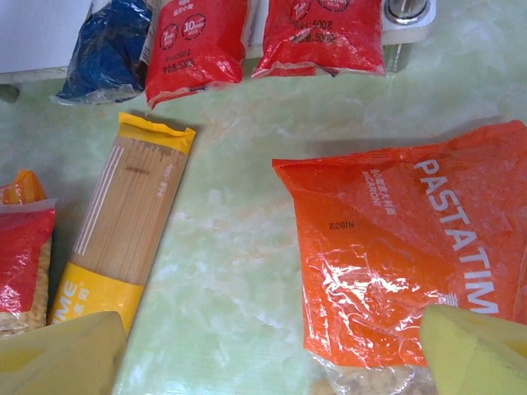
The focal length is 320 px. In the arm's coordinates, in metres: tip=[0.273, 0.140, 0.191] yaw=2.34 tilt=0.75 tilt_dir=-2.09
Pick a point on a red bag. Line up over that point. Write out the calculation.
Red bag: pixel (314, 37)
Going straight down, the gripper lands at: (320, 303)
Error right in the image ≈ 0.012 m
Error up in the image ≈ 0.166 m
Image right, in the arm's axes = (cos(yaw), sin(yaw)) = (cos(2.34), sin(2.34)) = (-0.696, 0.718)
Image up, in the arm's axes = (-sin(yaw), cos(yaw)) = (-0.718, -0.696)
Move = error right * image right + error up * image up = 0.012 * (-0.696, 0.718) + 0.166 * (-0.718, -0.696) = (-0.128, -0.107) m
New position = tip + move = (0.273, 0.140) + (-0.128, -0.107) = (0.145, 0.033) m
Length of the move = sqrt((-0.128)^2 + (-0.107)^2) = 0.167 m
Lined up before the move (within 0.02 m)? 0.167 >= 0.02, so no
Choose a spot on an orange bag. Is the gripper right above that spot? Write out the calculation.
Orange bag: pixel (407, 230)
Going straight down, the gripper lands at: (320, 303)
Error right in the image ≈ 0.059 m
Error up in the image ≈ 0.045 m
Image right, in the arm's axes = (cos(yaw), sin(yaw)) = (cos(2.34), sin(2.34)) = (-0.696, 0.718)
Image up, in the arm's axes = (-sin(yaw), cos(yaw)) = (-0.718, -0.696)
Move = error right * image right + error up * image up = 0.059 * (-0.696, 0.718) + 0.045 * (-0.718, -0.696) = (-0.073, 0.011) m
New position = tip + move = (0.273, 0.140) + (-0.073, 0.011) = (0.200, 0.151) m
Length of the move = sqrt((-0.073)^2 + 0.011^2) = 0.074 m
Lined up (within 0.02 m)? 0.074 >= 0.02, so no
